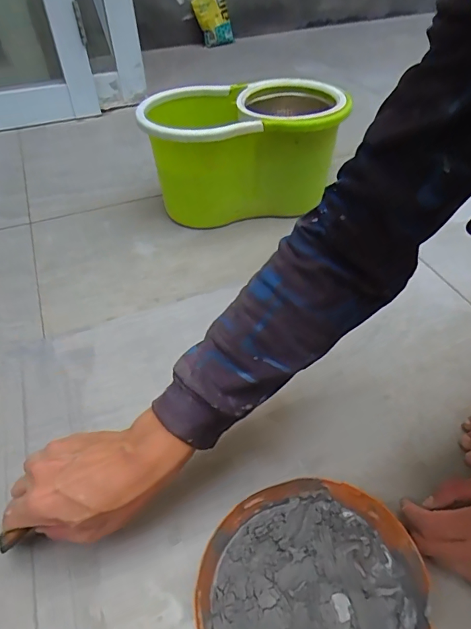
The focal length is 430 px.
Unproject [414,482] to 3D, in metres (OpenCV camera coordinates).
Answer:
(0.184, 0.172, 0.441)

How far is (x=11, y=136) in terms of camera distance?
1363 mm

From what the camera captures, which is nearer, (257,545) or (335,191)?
(335,191)

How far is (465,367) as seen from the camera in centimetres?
52.8

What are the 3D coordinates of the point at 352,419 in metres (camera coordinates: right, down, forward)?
(0.133, 0.120, 0.491)

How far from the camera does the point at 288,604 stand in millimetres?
350

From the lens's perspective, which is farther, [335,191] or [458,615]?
[458,615]

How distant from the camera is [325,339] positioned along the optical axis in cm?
35.8

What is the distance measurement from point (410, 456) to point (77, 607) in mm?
349

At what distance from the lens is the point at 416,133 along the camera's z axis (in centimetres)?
25.1

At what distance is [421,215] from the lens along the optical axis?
28.0cm

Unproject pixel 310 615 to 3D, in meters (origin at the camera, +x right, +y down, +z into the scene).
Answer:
(0.060, 0.241, 0.344)

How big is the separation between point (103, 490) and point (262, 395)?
14.4 cm

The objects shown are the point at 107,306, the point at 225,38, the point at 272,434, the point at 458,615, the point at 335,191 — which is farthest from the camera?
the point at 225,38

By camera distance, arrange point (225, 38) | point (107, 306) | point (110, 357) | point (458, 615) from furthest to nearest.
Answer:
point (225, 38)
point (107, 306)
point (110, 357)
point (458, 615)

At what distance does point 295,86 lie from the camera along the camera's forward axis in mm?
985

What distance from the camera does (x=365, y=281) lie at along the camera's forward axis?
12.95 inches

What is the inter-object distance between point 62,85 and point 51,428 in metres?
1.301

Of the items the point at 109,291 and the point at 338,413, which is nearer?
the point at 338,413

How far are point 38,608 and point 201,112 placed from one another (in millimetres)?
937

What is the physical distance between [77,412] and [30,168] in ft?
2.947

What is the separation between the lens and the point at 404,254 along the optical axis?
12.26 inches

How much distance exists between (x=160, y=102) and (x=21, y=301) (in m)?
0.502
